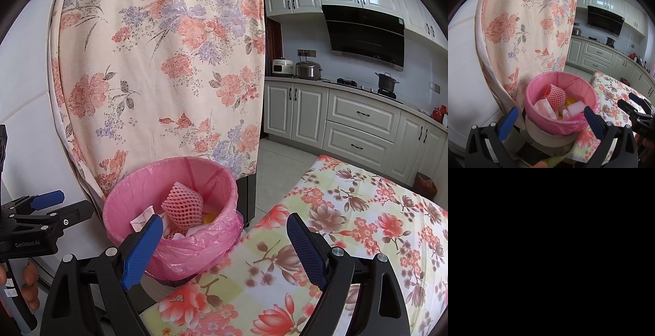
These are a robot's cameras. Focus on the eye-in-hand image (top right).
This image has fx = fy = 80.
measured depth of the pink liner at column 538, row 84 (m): 0.316
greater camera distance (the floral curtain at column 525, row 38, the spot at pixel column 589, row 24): spot at pixel column 589, row 24
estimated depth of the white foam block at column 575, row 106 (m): 0.288
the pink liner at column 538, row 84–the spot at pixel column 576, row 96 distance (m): 0.185
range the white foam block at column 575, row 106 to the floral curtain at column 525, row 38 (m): 0.327
